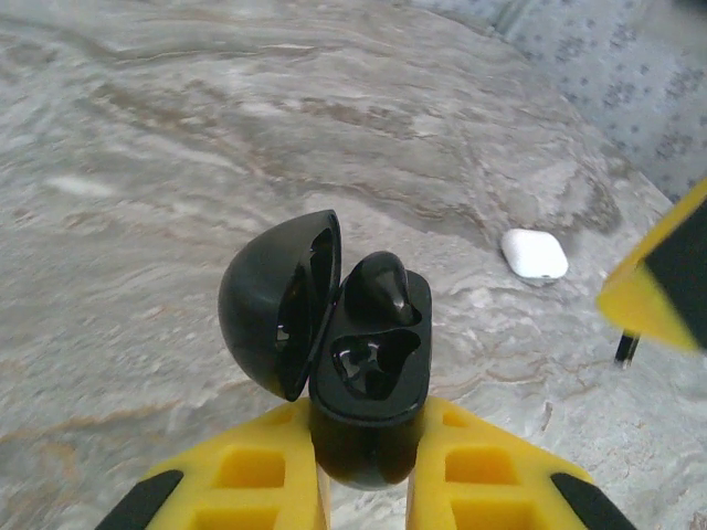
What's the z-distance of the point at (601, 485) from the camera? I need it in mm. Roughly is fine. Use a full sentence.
Along the camera's viewing axis, the point at (601, 485) is 275 millimeters out.
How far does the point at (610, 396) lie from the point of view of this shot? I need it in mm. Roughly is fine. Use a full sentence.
The camera sees the point at (610, 396) at a depth of 324 millimeters.
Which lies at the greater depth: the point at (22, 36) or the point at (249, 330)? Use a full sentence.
Of the point at (22, 36) and the point at (249, 330), the one farther from the camera is the point at (22, 36).
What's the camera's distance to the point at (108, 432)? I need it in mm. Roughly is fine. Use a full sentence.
The camera sees the point at (108, 432) at a depth of 185 millimeters.
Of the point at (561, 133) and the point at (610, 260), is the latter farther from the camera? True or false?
false
